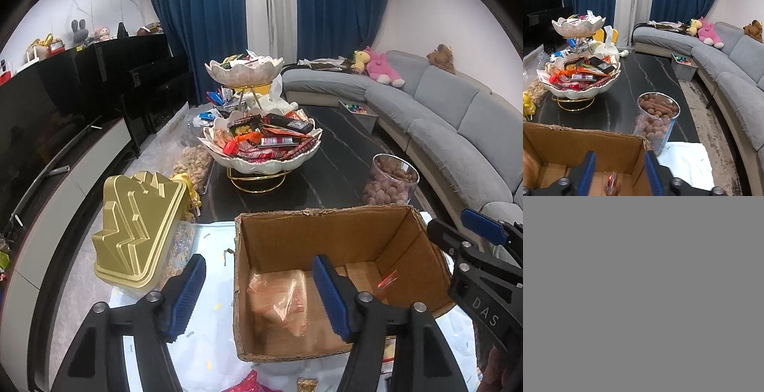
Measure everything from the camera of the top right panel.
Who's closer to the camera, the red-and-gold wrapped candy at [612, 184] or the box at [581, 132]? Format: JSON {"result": "box"}
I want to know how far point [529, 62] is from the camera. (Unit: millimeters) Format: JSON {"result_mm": 397}
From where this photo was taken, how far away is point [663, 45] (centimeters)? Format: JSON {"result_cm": 170.2}
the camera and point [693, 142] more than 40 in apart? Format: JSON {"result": false}
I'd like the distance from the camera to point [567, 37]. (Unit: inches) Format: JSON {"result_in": 16.3}
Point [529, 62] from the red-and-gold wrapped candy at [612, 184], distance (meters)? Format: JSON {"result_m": 0.496}
